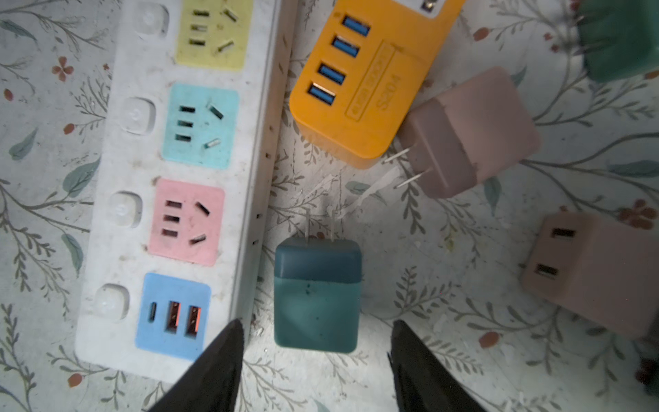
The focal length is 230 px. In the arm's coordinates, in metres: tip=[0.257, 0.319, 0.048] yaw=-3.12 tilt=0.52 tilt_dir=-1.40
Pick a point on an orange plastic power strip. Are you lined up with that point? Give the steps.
Orange plastic power strip: pixel (356, 90)
Spot straight below the gripper: (322, 321)
Error right in the picture ≈ 0.015 m
Error up in the picture ≈ 0.097 m
Picture right, in the arm's axes = (cos(yaw), sin(yaw)) = (cos(-3.12), sin(-3.12)) = (-1.000, -0.022)
Picture up, in the arm's axes = (-sin(yaw), cos(yaw)) = (0.022, -1.000)
Move = error right × picture right + error up × picture up = 0.015 × (-1.000, -0.022) + 0.097 × (0.022, -1.000) = (-0.013, -0.097) m
Goal = tip + move = (0.257, 0.319) + (-0.013, -0.097) = (0.244, 0.222) m
Distance to move = √((-0.013)² + (-0.097)²) = 0.098 m
Lined up (within 0.02 m)? 0.098 ≥ 0.02, so no
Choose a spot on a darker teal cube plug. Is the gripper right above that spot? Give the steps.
Darker teal cube plug: pixel (317, 296)
Spot straight below the gripper: (322, 321)
Error right in the picture ≈ -0.003 m
Error up in the picture ≈ 0.011 m
Picture right, in the arm's axes = (cos(yaw), sin(yaw)) = (cos(-3.12), sin(-3.12)) = (-1.000, -0.022)
Picture up, in the arm's axes = (-sin(yaw), cos(yaw)) = (0.022, -1.000)
Move = error right × picture right + error up × picture up = -0.003 × (-1.000, -0.022) + 0.011 × (0.022, -1.000) = (0.003, -0.011) m
Goal = tip + move = (0.257, 0.319) + (0.003, -0.011) = (0.260, 0.308) m
Distance to move = √(0.003² + (-0.011)²) = 0.011 m
Lined up (within 0.02 m)? 0.011 < 0.02, so yes
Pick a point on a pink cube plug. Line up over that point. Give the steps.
Pink cube plug: pixel (471, 131)
Spot straight below the gripper: (322, 321)
Error right in the picture ≈ 0.065 m
Error up in the picture ≈ 0.080 m
Picture right, in the arm's axes = (cos(yaw), sin(yaw)) = (cos(-3.12), sin(-3.12)) = (-1.000, -0.022)
Picture up, in the arm's axes = (-sin(yaw), cos(yaw)) = (0.022, -1.000)
Move = error right × picture right + error up × picture up = 0.065 × (-1.000, -0.022) + 0.080 × (0.022, -1.000) = (-0.063, -0.081) m
Goal = tip + move = (0.257, 0.319) + (-0.063, -0.081) = (0.194, 0.238) m
Distance to move = √((-0.063)² + (-0.081)²) = 0.103 m
Lined up already (within 0.02 m)? 0.103 ≥ 0.02, so no
